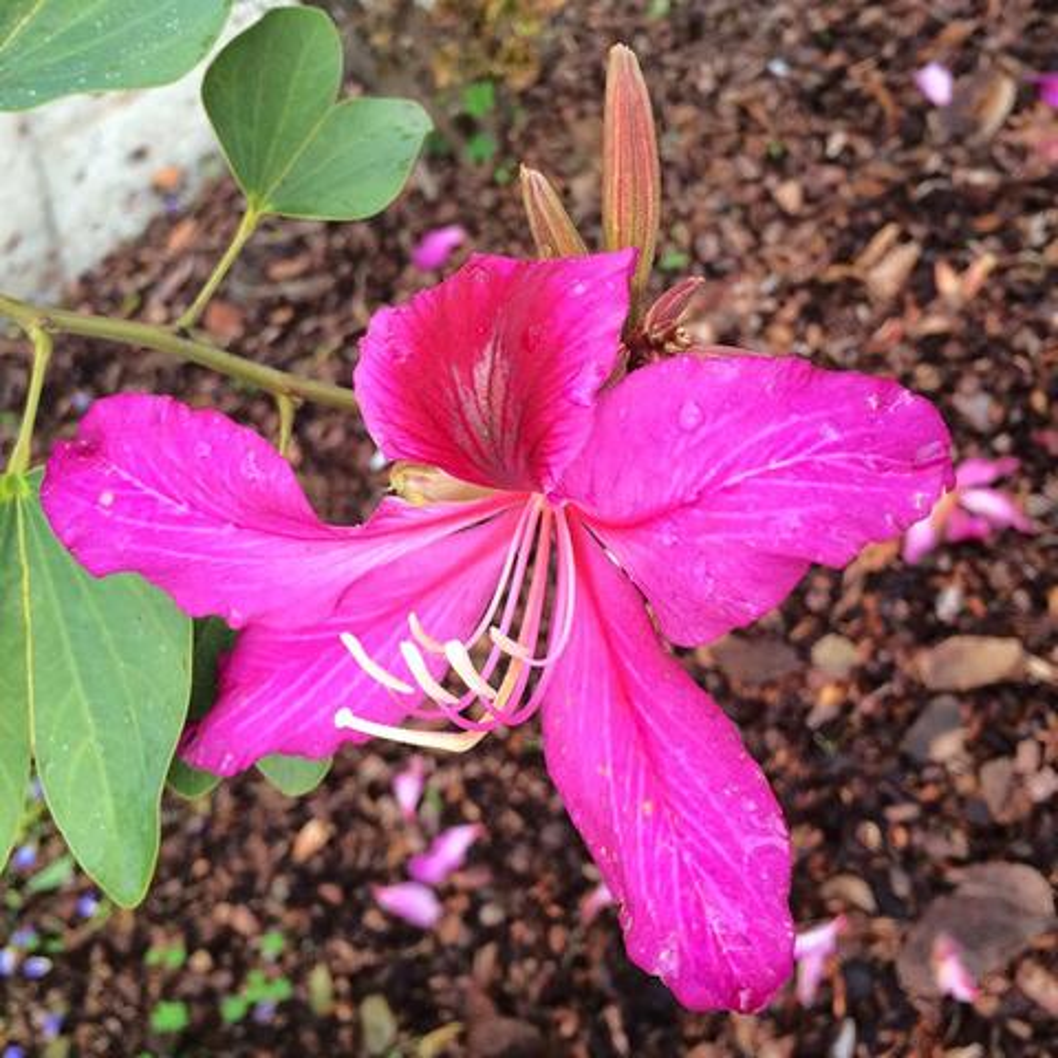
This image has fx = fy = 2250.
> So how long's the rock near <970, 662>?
Roughly 0.025 meters.
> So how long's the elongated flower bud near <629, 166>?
Roughly 0.037 meters.
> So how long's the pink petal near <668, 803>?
Roughly 0.068 meters.
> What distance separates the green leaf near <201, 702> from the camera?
Roughly 0.342 meters.
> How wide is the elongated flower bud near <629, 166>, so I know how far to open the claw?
Roughly 0.008 meters.
